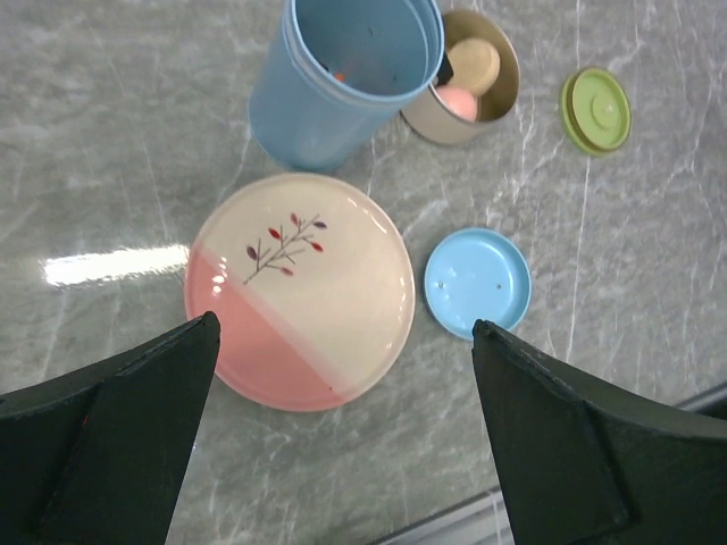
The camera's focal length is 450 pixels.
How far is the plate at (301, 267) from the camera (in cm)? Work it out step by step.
Actual span ≈ 21.0 cm
Edge pixels: (248, 185), (355, 398)
Span in the image = √((355 − 248)² + (398 − 185)²) = 238 px
Distance from the camera = focal length × actual span / span in the image = 450 × 21.0 / 238 = 39.7 cm
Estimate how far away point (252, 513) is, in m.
0.374
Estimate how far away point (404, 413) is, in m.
0.437
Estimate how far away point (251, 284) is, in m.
0.380
